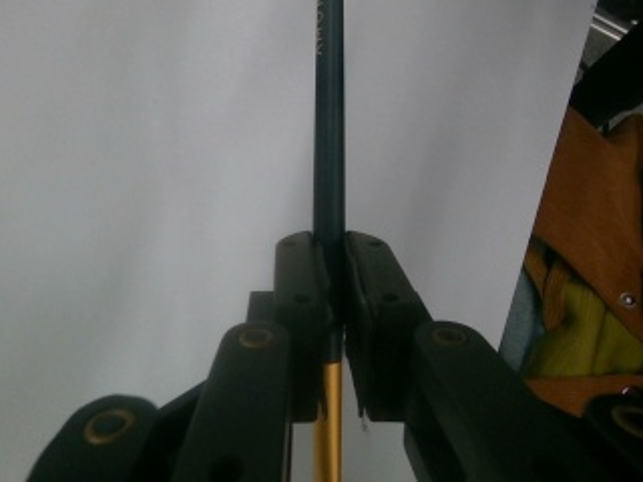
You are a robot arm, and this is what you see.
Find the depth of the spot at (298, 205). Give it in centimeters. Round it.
19 centimeters.

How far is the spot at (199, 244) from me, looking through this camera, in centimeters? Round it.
17 centimeters.

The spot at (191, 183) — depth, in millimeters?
175 millimeters.

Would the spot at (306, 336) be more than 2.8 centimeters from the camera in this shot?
Yes.

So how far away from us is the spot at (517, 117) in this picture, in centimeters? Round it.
22 centimeters.

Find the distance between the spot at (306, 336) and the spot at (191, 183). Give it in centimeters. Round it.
12 centimeters.

